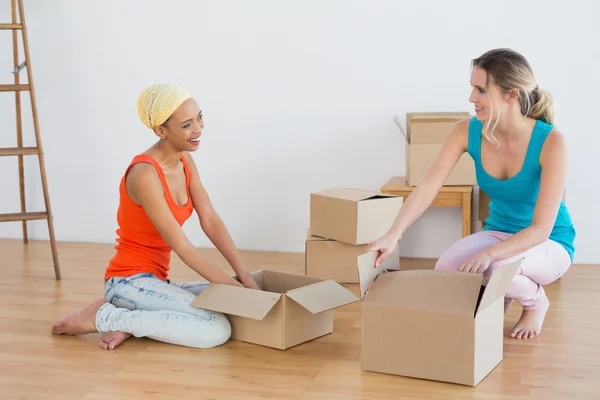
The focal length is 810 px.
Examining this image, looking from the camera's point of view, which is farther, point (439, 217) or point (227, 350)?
point (439, 217)

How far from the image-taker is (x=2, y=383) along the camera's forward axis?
2248 mm

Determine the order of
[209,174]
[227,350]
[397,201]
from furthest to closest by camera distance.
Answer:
1. [209,174]
2. [397,201]
3. [227,350]

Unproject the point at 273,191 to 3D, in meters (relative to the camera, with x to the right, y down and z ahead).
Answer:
(-0.13, -0.04, 3.98)

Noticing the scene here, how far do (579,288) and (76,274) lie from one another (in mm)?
2097

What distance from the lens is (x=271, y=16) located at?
3.85 m

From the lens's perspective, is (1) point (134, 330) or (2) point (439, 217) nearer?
(1) point (134, 330)

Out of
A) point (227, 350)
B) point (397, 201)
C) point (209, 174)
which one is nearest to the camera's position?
point (227, 350)

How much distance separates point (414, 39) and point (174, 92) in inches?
58.2

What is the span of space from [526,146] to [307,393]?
3.34 ft

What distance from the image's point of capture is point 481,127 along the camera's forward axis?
8.56 ft

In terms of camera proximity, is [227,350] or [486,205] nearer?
[227,350]

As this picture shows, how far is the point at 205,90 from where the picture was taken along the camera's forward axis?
3982 millimetres

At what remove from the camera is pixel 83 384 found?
224cm

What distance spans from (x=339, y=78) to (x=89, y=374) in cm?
200

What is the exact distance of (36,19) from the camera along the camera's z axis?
13.6ft

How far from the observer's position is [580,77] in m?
3.60

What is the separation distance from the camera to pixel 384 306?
2.20 meters

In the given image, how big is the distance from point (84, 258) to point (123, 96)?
853 mm

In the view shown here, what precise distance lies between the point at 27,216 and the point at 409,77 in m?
1.80

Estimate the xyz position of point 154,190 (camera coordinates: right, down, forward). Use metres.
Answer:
(-0.46, -0.03, 2.55)

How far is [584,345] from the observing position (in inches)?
100

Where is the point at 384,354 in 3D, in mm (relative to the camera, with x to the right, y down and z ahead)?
(235, 429, 2260)
